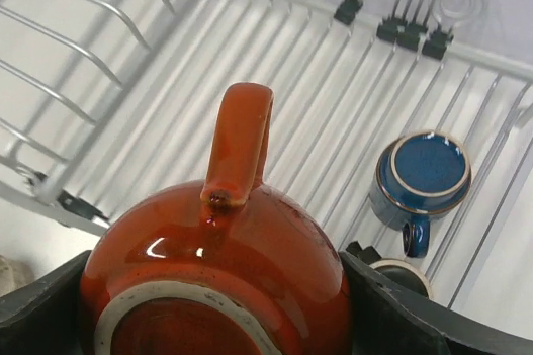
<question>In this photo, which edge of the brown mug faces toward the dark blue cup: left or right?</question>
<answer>Right.</answer>
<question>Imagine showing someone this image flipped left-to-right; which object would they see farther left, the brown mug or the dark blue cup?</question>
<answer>The dark blue cup.</answer>
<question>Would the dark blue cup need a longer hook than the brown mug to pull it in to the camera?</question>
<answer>Yes.</answer>
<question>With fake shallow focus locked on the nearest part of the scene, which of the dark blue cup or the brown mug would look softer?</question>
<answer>The dark blue cup.</answer>
